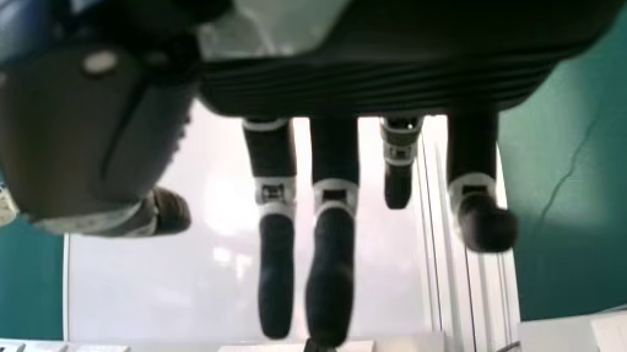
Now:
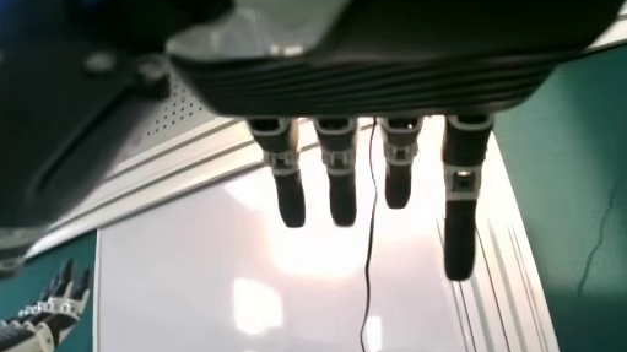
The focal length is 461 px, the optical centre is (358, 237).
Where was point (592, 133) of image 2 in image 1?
[578, 67]
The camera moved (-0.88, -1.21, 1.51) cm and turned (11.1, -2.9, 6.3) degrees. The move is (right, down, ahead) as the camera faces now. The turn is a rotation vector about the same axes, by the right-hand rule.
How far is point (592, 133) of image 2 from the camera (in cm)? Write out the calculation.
Same point in image 1: (578, 67)
Lens distortion: too large to triangulate
Depth ≈ 58.9 cm
